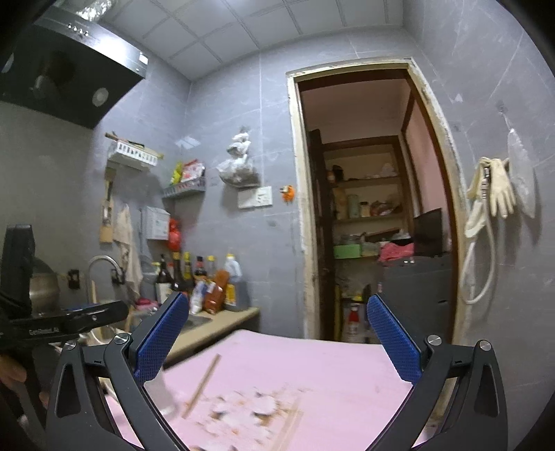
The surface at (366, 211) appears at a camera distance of 2000 mm.
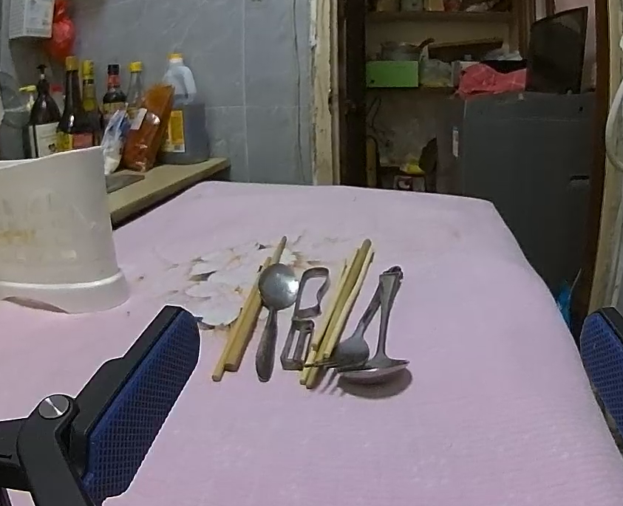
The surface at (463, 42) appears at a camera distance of 1961 mm.
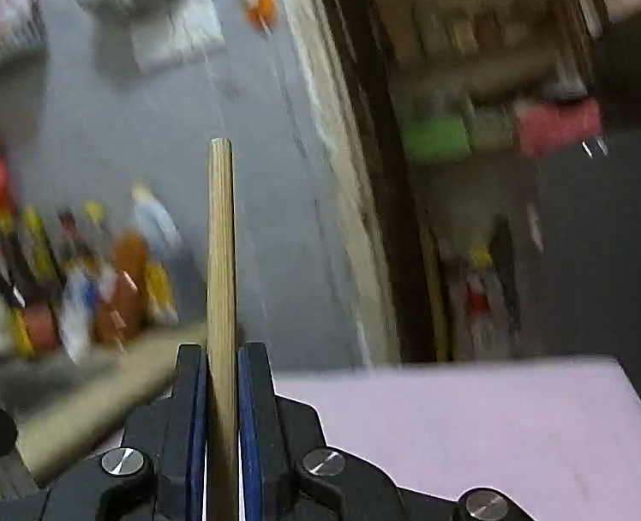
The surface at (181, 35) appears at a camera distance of 838 mm.
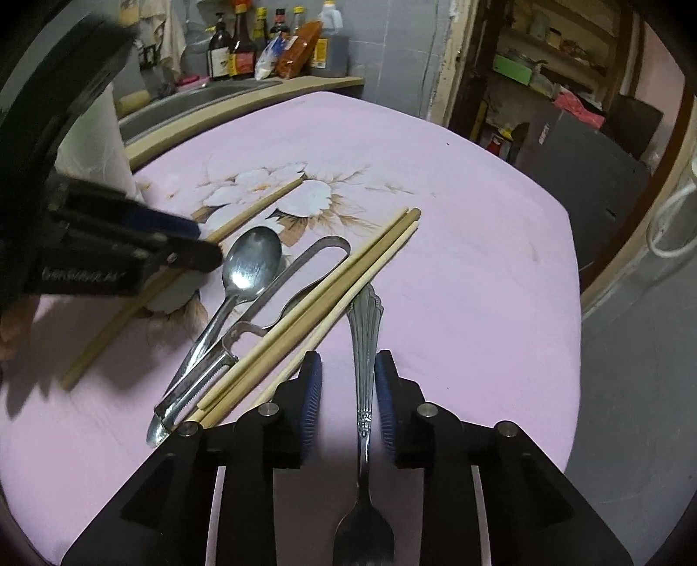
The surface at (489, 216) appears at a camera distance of 210 mm.
